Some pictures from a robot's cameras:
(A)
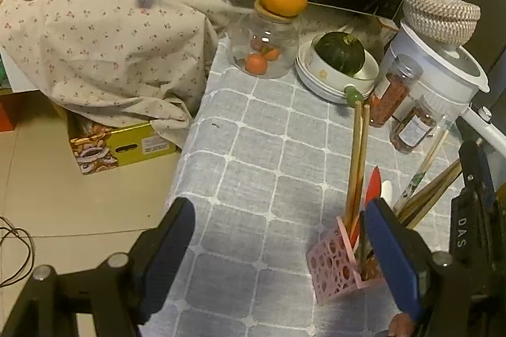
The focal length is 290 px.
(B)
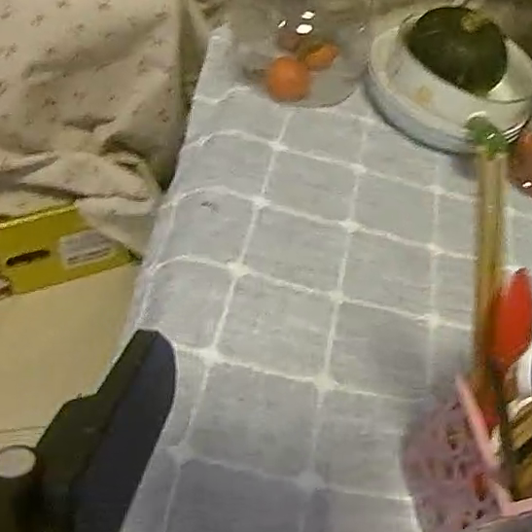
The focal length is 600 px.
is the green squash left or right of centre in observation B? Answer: Right
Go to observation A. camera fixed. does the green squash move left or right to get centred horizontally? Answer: Left
